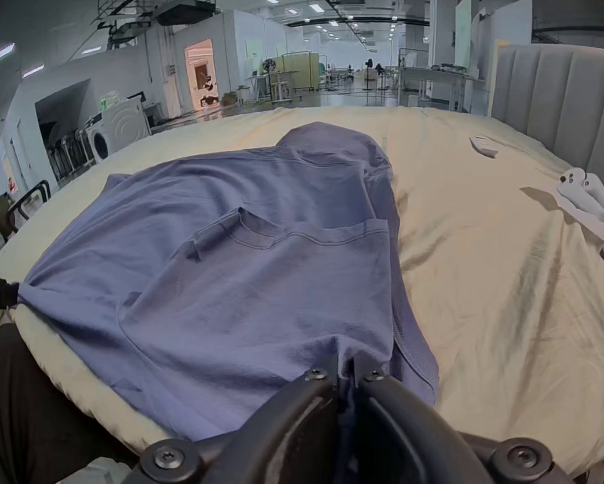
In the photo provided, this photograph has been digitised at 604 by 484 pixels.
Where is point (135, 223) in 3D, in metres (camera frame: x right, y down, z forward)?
(-0.251, -0.030, 0.317)

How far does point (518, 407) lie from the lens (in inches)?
3.22

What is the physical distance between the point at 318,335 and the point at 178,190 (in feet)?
1.150

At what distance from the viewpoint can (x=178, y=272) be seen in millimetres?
194

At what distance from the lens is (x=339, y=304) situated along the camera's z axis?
155 millimetres

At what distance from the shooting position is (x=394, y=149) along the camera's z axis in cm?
42.2

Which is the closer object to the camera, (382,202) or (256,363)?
(256,363)

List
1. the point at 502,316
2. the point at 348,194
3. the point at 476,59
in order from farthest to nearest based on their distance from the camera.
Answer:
the point at 476,59, the point at 348,194, the point at 502,316

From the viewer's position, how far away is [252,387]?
4.87 inches

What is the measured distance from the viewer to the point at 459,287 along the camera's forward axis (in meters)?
0.163

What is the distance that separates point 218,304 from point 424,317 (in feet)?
0.484

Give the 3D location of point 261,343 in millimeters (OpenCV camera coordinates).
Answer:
(-27, 62, 144)

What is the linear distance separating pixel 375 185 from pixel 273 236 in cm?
13.4

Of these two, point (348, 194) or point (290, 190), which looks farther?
point (290, 190)

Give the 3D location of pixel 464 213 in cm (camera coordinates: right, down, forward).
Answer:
(18.7, -3.6, 24.0)

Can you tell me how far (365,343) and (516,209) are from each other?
286 mm

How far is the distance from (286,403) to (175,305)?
14.2cm

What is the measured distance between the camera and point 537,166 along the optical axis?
33.6cm

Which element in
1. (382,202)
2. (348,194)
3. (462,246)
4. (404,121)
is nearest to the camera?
(462,246)

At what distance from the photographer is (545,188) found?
0.873 feet

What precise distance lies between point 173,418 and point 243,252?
0.142 meters

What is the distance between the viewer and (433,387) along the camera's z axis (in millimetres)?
109

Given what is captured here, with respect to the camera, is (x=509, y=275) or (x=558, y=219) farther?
(x=558, y=219)
